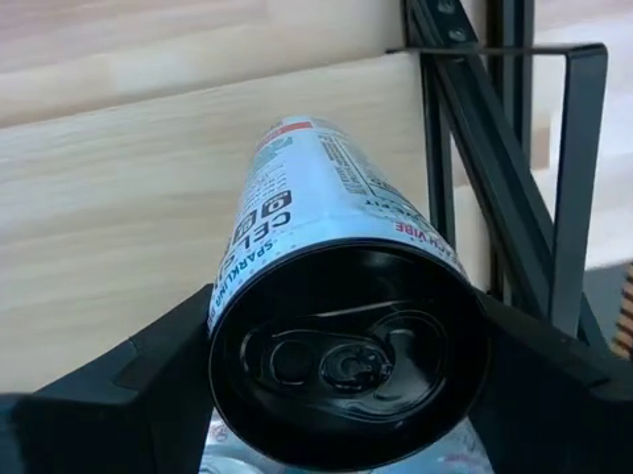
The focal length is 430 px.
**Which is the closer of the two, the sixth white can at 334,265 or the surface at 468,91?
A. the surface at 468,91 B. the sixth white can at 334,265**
B

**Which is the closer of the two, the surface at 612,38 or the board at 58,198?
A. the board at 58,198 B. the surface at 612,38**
A

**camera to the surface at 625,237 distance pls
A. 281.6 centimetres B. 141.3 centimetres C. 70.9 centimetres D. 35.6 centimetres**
D

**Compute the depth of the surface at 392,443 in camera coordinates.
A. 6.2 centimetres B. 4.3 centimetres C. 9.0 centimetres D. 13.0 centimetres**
C

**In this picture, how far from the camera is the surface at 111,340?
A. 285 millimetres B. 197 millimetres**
A

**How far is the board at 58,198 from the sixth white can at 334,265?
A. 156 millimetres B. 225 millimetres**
B

